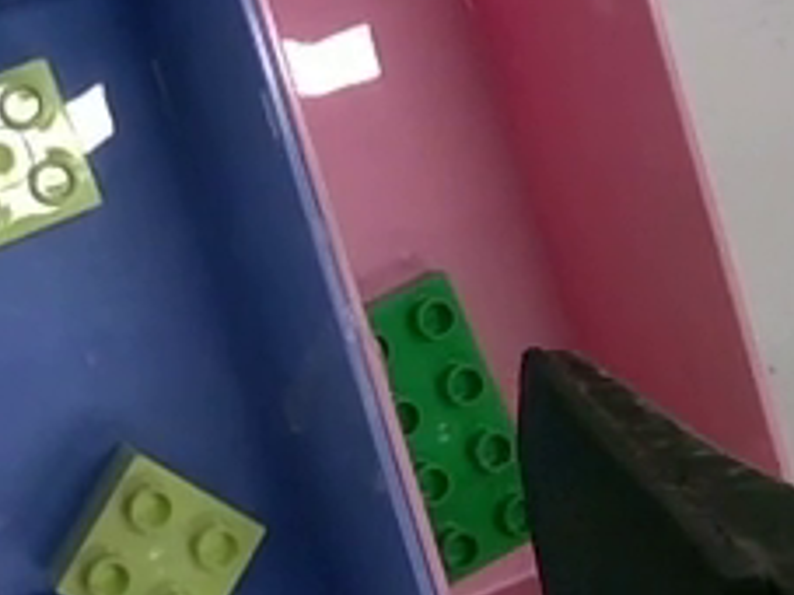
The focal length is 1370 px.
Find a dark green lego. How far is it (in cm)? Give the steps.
Pixel: (452, 421)
Edges: (412, 286), (499, 559)
Size in pixels = √((499 - 412)² + (559 - 286)²) = 287 px
Actual size ≈ 6.4 cm
Distance from the camera = focal length × actual size / size in pixels = 1370 × 6.4 / 287 = 30.6 cm
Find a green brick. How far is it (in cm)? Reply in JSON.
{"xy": [5, 166], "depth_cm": 26.8}
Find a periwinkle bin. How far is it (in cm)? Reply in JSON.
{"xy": [173, 323], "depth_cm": 29.5}
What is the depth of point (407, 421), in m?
0.298
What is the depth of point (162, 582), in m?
0.275
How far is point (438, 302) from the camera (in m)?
0.297
